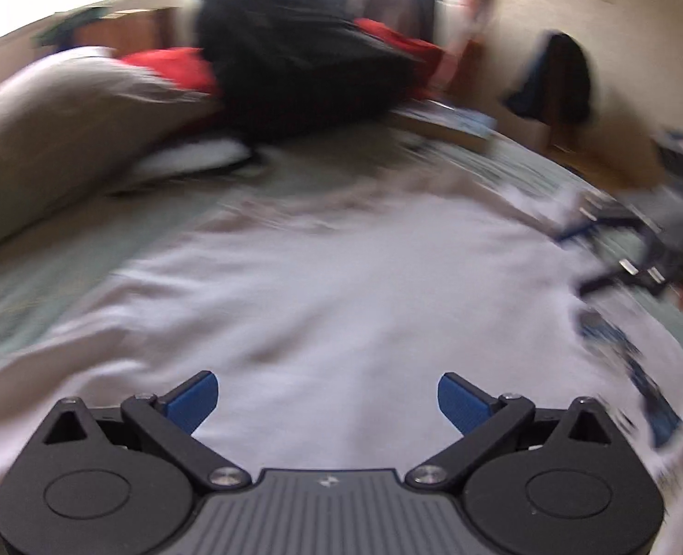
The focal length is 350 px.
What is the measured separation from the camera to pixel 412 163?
409mm

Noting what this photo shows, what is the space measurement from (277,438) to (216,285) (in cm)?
12.3

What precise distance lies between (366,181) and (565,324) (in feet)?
0.831

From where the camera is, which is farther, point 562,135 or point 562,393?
point 562,135

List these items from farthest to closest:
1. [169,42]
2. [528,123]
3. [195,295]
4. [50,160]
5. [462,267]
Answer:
[528,123]
[169,42]
[50,160]
[462,267]
[195,295]

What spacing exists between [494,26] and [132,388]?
213.0 centimetres

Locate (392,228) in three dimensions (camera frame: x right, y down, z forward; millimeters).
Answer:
(45, -43, 300)

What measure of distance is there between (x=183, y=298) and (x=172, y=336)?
35mm

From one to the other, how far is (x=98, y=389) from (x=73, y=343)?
40mm

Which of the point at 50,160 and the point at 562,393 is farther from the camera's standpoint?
the point at 50,160

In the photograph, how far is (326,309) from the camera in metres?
0.224

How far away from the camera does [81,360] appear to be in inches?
6.63

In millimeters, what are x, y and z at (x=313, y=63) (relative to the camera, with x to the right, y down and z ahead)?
(-34, -278, 384)

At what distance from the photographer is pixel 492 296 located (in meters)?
0.241

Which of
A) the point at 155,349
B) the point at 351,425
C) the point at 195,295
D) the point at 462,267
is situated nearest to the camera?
the point at 351,425

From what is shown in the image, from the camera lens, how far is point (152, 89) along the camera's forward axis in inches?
14.96

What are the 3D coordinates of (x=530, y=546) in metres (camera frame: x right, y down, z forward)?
(0.032, 0.043, 0.036)

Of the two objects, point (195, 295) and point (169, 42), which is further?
point (169, 42)

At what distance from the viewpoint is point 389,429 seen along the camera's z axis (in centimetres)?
16.2

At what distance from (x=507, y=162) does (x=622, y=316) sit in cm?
34.6

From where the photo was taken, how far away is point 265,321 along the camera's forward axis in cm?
21.3

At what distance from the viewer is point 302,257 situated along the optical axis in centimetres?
26.5

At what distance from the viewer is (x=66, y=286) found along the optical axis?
0.234m
